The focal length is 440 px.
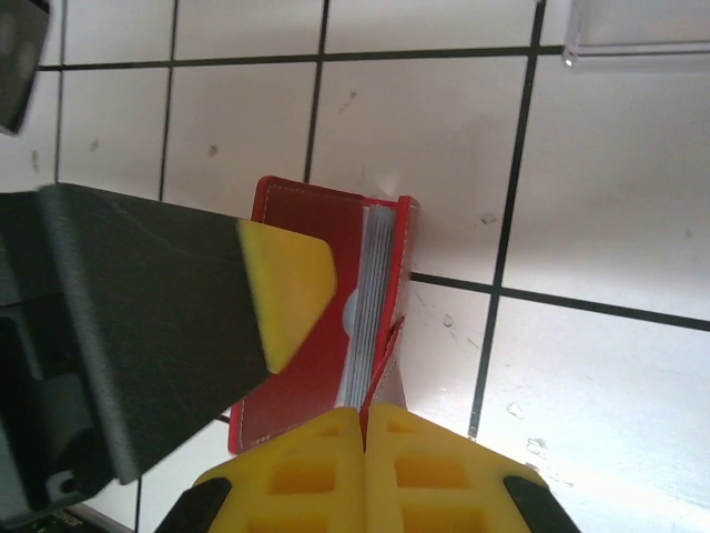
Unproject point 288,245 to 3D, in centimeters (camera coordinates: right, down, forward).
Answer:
(-1.6, -0.6, 10.7)

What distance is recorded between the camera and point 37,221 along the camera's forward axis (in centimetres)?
8.1

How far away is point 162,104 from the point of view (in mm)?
260

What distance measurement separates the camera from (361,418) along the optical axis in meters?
0.084

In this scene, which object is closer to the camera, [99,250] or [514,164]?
[99,250]

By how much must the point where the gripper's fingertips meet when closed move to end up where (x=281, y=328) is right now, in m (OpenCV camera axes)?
(-0.019, -0.021, 0.008)

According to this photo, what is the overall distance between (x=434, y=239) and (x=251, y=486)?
153 mm

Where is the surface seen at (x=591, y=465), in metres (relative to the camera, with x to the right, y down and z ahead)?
(0.097, 0.079, 0.177)

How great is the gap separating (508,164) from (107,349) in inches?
6.41

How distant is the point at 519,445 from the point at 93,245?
0.590 feet

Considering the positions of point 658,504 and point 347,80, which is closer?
point 658,504

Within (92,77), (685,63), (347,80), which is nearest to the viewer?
(685,63)

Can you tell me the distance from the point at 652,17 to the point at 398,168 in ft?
0.361

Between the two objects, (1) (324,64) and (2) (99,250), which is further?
(1) (324,64)

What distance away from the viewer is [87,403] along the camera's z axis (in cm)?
8.9

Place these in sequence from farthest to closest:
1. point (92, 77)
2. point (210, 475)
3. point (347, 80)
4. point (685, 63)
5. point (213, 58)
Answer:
point (92, 77)
point (213, 58)
point (347, 80)
point (685, 63)
point (210, 475)

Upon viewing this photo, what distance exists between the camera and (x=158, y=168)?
264 millimetres

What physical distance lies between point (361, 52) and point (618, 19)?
4.20 inches

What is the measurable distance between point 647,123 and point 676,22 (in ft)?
0.118

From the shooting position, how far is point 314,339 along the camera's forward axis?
19.6cm

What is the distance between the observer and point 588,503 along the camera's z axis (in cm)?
17.8

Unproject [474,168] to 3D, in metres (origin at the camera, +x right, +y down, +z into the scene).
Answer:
(0.052, -0.045, 0.190)

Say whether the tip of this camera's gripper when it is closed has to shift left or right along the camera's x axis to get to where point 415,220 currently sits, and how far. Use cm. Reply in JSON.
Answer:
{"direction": "right", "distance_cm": 2.5}

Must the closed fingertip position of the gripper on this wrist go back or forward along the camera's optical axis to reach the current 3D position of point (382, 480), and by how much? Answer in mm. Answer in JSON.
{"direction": "back", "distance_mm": 31}

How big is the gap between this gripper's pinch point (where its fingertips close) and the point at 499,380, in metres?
0.116

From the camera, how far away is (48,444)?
89 millimetres

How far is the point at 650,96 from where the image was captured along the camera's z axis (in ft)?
0.535
